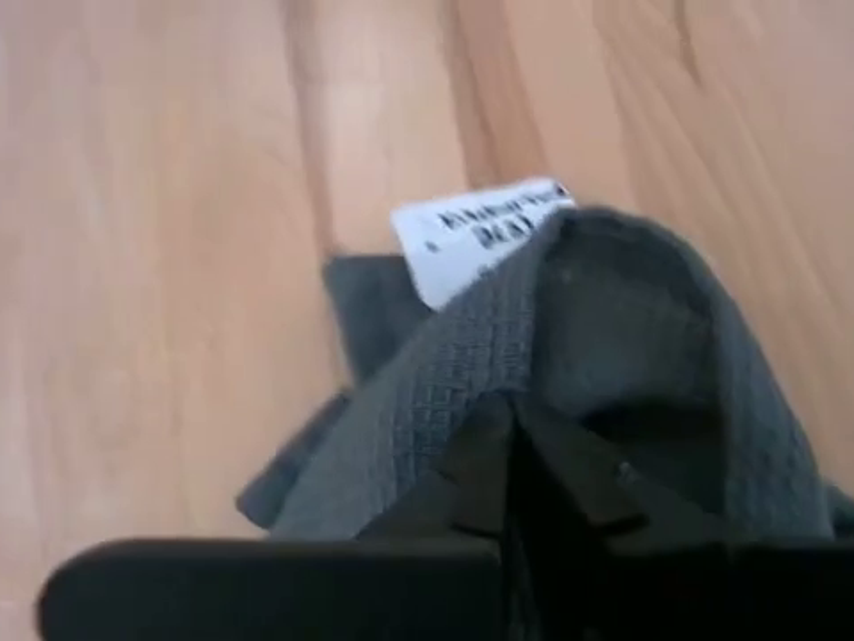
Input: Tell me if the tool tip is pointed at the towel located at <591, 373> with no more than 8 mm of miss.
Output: Nope.
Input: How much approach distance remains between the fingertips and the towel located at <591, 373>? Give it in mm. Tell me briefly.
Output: It's 8 mm.
